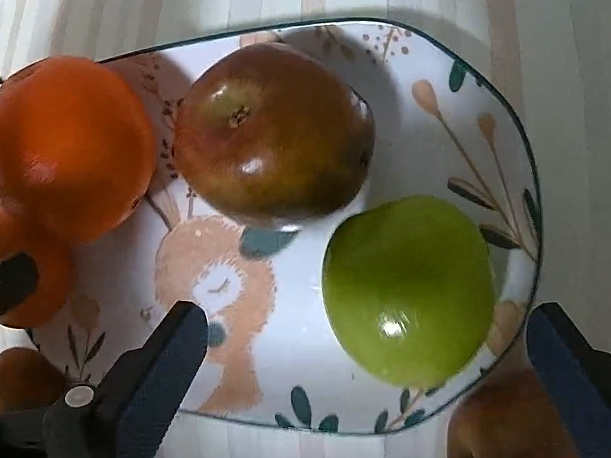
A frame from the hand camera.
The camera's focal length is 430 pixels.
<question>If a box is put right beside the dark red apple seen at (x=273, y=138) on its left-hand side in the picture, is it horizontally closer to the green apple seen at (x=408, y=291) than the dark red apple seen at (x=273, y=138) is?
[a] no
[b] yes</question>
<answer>[a] no</answer>
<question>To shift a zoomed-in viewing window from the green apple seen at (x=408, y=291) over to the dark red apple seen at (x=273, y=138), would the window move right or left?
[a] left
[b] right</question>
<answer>[a] left</answer>
